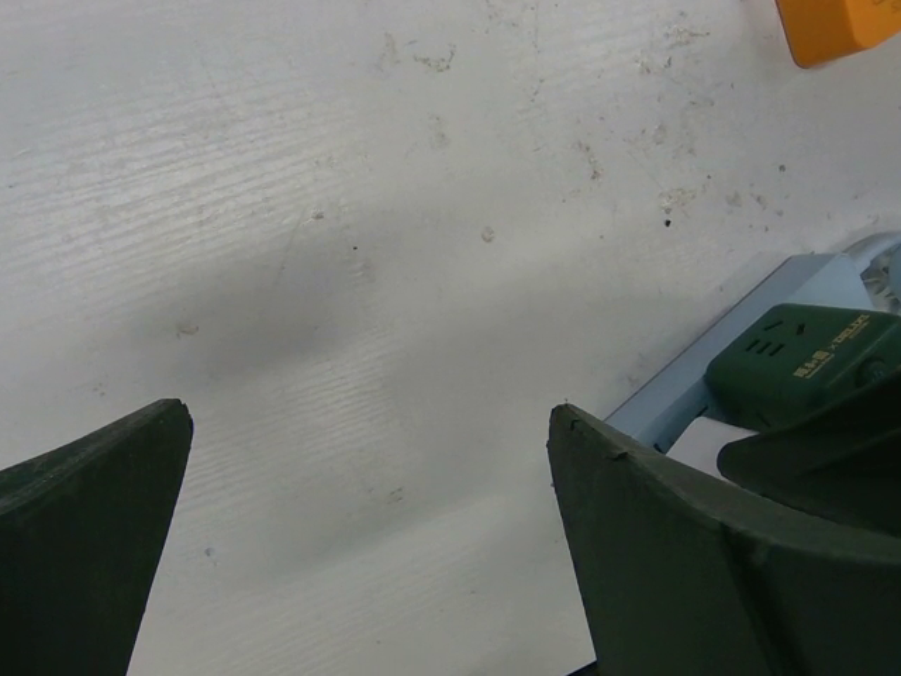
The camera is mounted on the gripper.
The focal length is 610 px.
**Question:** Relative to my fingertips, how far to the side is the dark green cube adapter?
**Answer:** Right 0.177 metres

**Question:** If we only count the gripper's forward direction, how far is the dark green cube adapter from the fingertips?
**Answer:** 0.073 metres

